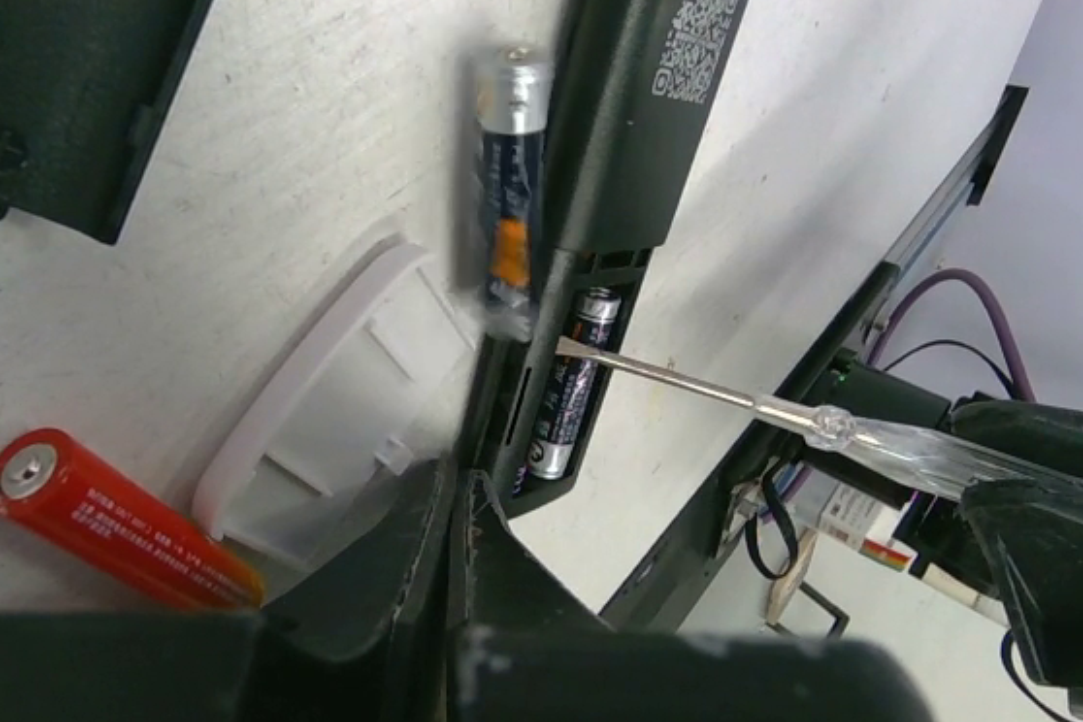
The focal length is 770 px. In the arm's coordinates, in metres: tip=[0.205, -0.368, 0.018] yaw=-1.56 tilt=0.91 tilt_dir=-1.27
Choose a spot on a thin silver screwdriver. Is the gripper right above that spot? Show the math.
Thin silver screwdriver: pixel (922, 459)
Going straight down, the gripper lands at: (441, 474)
Error right in the image ≈ 0.070 m
Error up in the image ≈ -0.004 m
Image right, in the arm's axes = (cos(yaw), sin(yaw)) = (cos(-1.56), sin(-1.56)) = (0.011, -1.000)
Image up, in the arm's axes = (-sin(yaw), cos(yaw)) = (1.000, 0.011)
Move = error right · image right + error up · image up = 0.070 · (0.011, -1.000) + (-0.004) · (1.000, 0.011) = (-0.003, -0.070) m
Target = tip + move = (0.205, -0.368) + (-0.003, -0.070) = (0.202, -0.438) m
Distance to move = √((-0.003)² + (-0.070)²) = 0.070 m
Lined up (within 0.02 m)? 0.070 ≥ 0.02, so no
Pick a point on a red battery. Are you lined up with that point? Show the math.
Red battery: pixel (47, 482)
Going straight down, the gripper lands at: (441, 474)
Error right in the image ≈ -0.065 m
Error up in the image ≈ 0.051 m
Image right, in the arm's axes = (cos(yaw), sin(yaw)) = (cos(-1.56), sin(-1.56)) = (0.011, -1.000)
Image up, in the arm's axes = (-sin(yaw), cos(yaw)) = (1.000, 0.011)
Move = error right · image right + error up · image up = -0.065 · (0.011, -1.000) + 0.051 · (1.000, 0.011) = (0.050, 0.066) m
Target = tip + move = (0.205, -0.368) + (0.050, 0.066) = (0.255, -0.302) m
Distance to move = √(0.050² + 0.066²) = 0.083 m
Lined up (within 0.02 m)? 0.083 ≥ 0.02, so no
